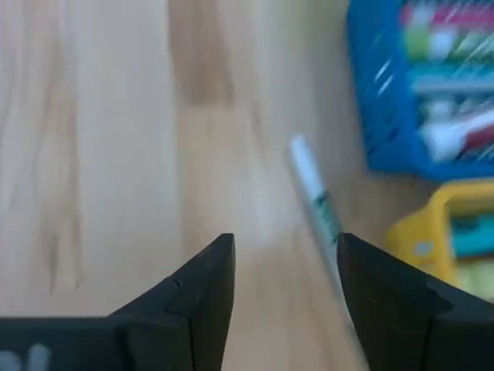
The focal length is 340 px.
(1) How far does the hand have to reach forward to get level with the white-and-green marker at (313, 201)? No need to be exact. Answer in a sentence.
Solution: For the fingertips to be even with the white-and-green marker at (313, 201), the arm must advance 6 centimetres.
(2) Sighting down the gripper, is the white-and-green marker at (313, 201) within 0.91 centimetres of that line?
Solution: No.
